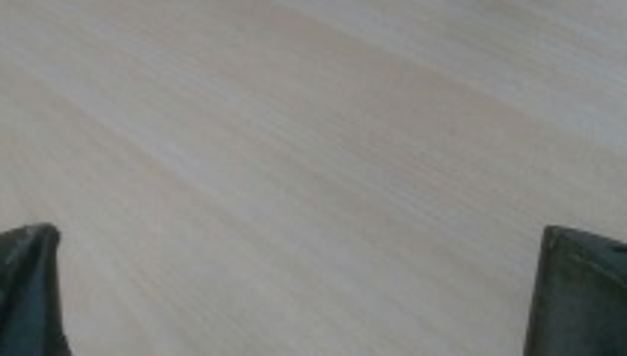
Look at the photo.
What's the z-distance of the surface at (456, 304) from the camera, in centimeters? About 16.0 centimeters from the camera.
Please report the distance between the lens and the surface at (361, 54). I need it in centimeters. I'd say 21.9 centimeters.
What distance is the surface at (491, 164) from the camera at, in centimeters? It's about 18.7 centimeters away.
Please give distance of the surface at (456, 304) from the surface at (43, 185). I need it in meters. Around 0.124 meters, point to point.
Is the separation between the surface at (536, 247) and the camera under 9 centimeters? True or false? false
